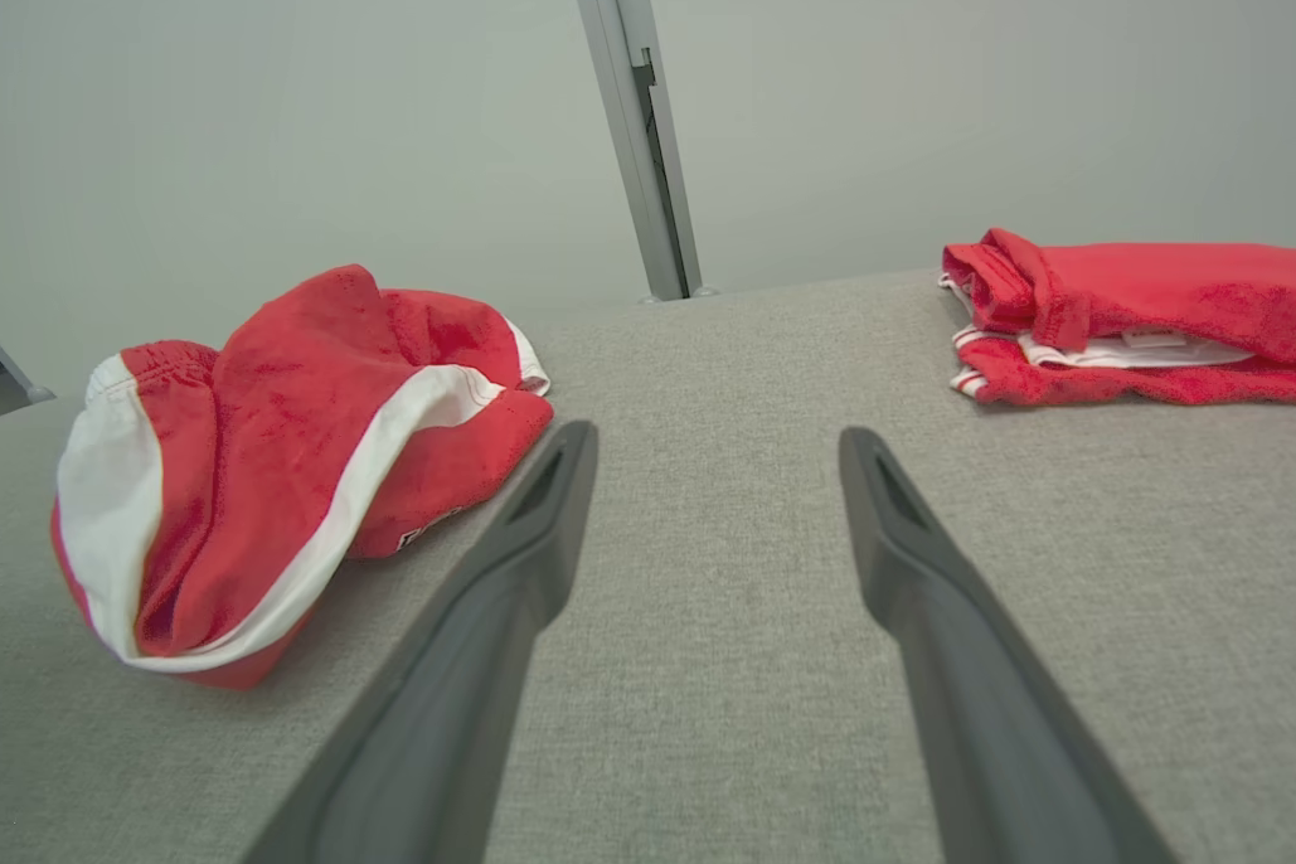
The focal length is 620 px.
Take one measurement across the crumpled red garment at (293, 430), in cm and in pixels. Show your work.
Real span ≈ 22.4 cm
Edges: (76, 603), (462, 297)
Apparent span = √((462 − 76)² + (603 − 297)²) = 493 px
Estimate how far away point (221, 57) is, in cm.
62.9
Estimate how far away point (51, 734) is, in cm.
20.6
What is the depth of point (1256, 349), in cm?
25.4
